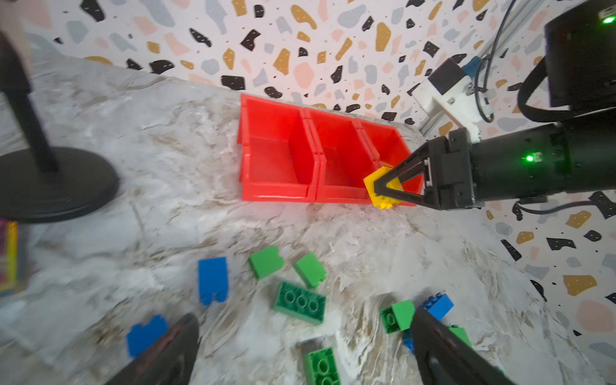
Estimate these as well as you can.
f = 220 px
Find the true width of the blue lego located at (x=214, y=279). -> 3.2 centimeters
In this image, which is closer: the blue lego located at (x=214, y=279) or the yellow lego located at (x=372, y=183)? -> the blue lego
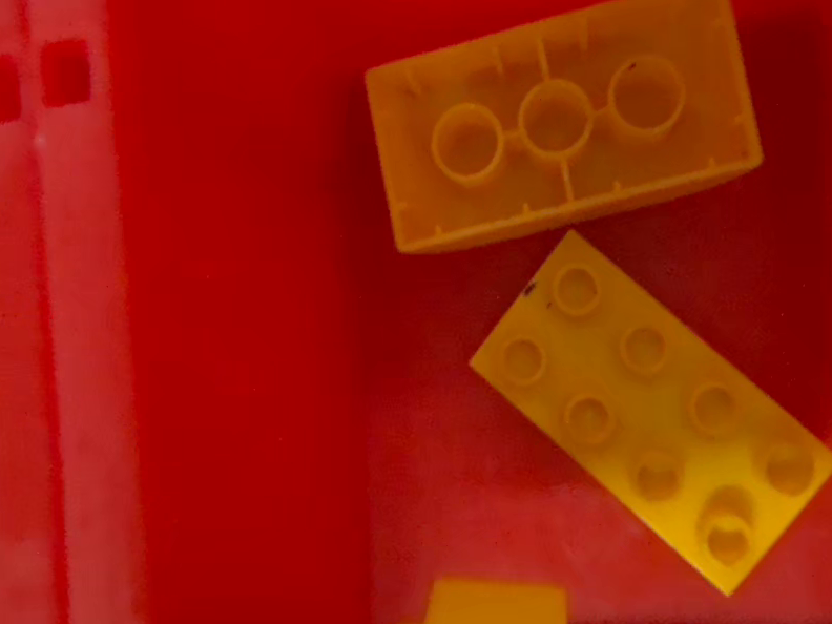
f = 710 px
Find the true width of the studs-up long yellow brick located at (x=656, y=410). -> 3.0 centimeters
